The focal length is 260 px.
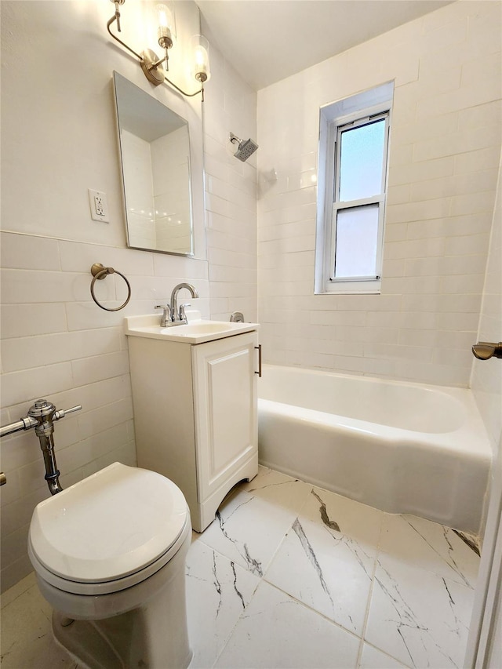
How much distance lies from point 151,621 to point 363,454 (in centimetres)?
97

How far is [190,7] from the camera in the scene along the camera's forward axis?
56.0 inches

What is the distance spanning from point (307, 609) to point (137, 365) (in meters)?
1.08

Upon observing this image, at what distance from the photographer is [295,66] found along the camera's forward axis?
1.81 metres

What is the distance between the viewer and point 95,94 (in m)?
1.05

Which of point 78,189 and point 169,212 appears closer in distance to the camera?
point 78,189

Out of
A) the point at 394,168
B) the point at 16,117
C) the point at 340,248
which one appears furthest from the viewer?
the point at 340,248

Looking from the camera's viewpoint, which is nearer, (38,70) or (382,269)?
(38,70)

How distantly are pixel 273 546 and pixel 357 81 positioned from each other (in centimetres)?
261

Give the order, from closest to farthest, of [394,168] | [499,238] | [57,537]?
[57,537], [499,238], [394,168]

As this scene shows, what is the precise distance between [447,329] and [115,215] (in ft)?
6.24

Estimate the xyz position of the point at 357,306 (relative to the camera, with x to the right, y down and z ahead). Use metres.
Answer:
(0.75, -0.20, 1.86)

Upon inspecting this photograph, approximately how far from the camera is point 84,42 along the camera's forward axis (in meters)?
1.00

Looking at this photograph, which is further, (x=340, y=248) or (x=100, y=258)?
(x=340, y=248)

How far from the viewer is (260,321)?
7.55 feet

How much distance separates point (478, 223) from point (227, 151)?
1.59 metres

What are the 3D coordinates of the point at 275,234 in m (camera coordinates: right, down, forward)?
(0.20, -0.80, 2.12)

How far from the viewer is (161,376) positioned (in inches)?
43.3

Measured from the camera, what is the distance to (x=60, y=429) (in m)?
1.02

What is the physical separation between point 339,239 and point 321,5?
1.26 meters

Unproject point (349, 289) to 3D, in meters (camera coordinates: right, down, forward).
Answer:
(0.75, -0.35, 2.02)

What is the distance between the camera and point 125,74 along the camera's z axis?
45.2 inches

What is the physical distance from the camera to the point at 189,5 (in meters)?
1.42
